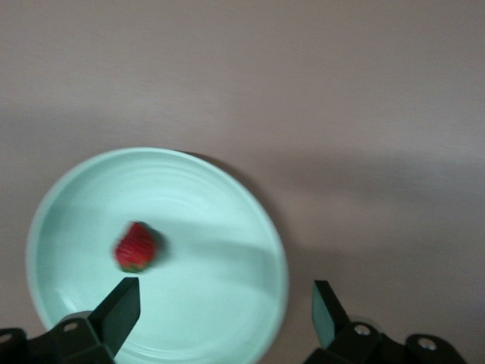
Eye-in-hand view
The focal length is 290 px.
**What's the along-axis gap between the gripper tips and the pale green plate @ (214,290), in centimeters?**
7.2 cm

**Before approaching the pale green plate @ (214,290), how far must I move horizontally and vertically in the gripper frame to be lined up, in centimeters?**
left by 1.4 cm and down by 2.9 cm

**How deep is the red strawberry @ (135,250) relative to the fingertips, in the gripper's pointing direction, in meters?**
0.054 m

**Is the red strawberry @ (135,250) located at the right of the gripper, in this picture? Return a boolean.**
false

